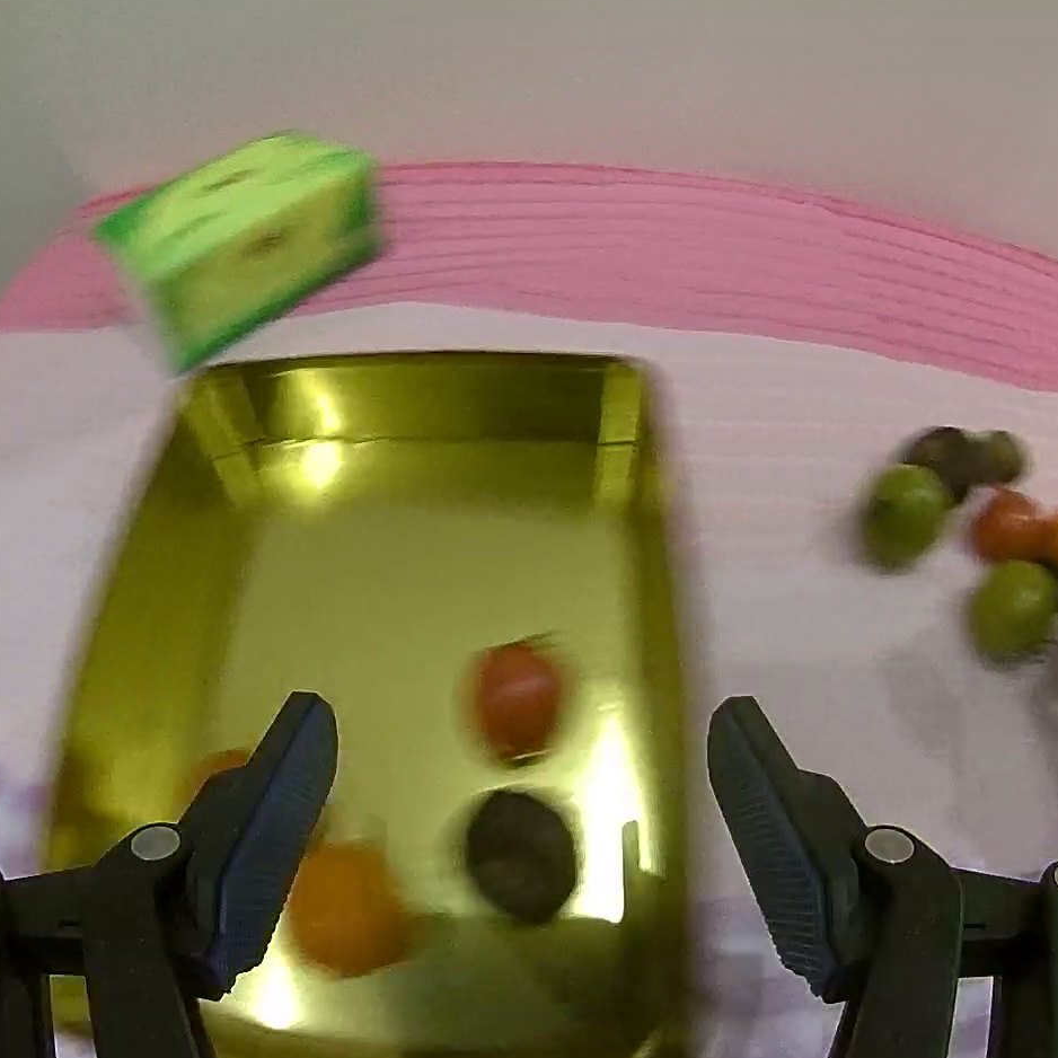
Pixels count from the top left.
Question: Suppose the length of the dark fruit at x=522, y=855 minus the length of the green tissue box at x=246, y=255 came out above zero. Must something have gone wrong?
Answer: yes

Question: A vertical line starts at the photo's centre and slides sideways. To cross the green tissue box at x=246, y=255 before reaching a side edge, which way should it slide, left or right?
Answer: left

